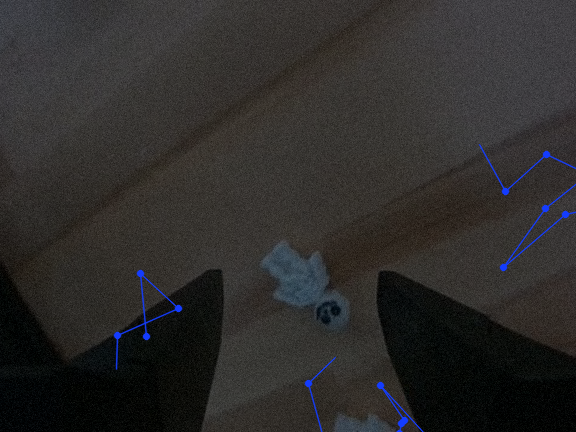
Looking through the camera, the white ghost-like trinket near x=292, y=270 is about 14.1 cm away.
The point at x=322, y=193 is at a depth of 13.6 cm.
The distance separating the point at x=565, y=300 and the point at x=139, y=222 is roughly 15.2 cm.
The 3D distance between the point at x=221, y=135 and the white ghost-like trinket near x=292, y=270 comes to 5.5 cm.
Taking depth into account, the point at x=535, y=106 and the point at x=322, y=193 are 6.8 cm apart.
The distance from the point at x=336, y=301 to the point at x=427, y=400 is 6.2 cm.
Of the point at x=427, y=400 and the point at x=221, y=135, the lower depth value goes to the point at x=427, y=400.
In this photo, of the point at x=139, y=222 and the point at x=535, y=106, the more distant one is the point at x=139, y=222.
